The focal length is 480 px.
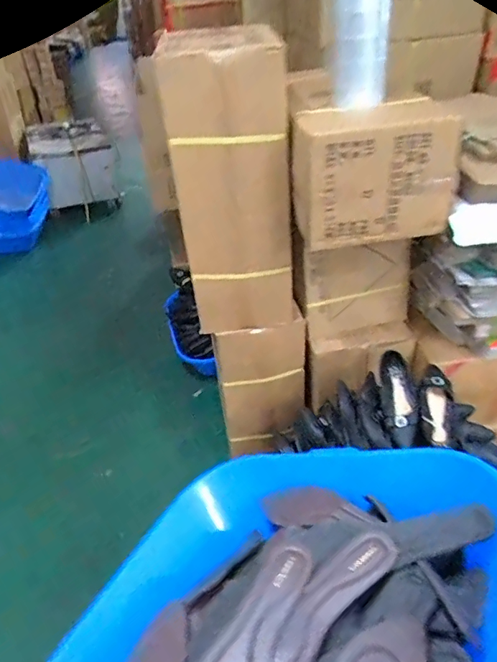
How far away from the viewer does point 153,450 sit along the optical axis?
1.98 metres

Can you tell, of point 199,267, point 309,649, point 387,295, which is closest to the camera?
point 309,649

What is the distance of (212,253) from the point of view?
120.7 centimetres

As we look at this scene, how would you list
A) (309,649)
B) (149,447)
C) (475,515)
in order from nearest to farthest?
(309,649) < (475,515) < (149,447)

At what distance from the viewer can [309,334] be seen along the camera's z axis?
141.0 centimetres

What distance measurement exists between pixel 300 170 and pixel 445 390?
0.59 metres

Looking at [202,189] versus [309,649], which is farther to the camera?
[202,189]

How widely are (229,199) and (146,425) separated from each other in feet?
3.90

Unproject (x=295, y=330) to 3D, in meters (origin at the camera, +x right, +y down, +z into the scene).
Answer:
(0.134, -0.001, 1.369)

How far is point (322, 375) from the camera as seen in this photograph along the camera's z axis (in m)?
1.38

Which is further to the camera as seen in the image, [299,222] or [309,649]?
[299,222]

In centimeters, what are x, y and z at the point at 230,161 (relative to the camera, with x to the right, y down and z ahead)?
(-3.9, -37.6, 107.1)

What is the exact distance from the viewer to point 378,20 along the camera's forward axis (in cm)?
104.1

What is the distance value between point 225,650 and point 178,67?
38.50 inches

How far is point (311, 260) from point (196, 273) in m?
0.33

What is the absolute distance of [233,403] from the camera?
4.806 ft

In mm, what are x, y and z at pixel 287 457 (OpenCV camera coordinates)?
(63, 204, 776)

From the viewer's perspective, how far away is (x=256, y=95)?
99.3cm

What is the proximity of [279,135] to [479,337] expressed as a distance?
2.487 ft

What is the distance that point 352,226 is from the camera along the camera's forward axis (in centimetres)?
107.3

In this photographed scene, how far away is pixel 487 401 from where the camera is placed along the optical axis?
4.880ft

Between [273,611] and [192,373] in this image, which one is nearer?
[273,611]

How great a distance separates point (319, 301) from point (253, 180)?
43.1 centimetres
